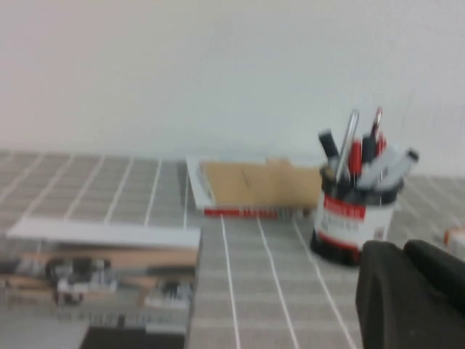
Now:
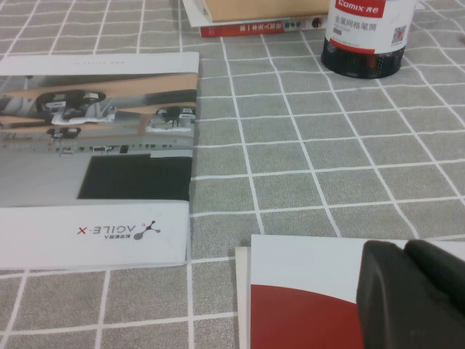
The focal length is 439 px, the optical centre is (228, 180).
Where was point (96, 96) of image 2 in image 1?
[103, 264]
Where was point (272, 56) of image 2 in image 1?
[266, 238]
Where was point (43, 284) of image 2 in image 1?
out of view
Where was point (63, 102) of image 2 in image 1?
[71, 268]
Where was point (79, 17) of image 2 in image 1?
[97, 188]
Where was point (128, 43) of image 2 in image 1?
[138, 215]
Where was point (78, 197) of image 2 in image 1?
out of view
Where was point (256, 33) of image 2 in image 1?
[253, 216]
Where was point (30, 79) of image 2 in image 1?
[44, 243]
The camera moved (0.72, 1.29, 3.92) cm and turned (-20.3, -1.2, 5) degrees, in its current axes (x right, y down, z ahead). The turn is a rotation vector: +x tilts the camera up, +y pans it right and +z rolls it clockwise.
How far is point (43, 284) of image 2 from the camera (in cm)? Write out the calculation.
In image 1: out of view, so can't triangulate
Depth ≈ 26.2 cm
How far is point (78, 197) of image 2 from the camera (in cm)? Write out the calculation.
In image 1: out of view, so can't triangulate
Depth ≈ 31.4 cm
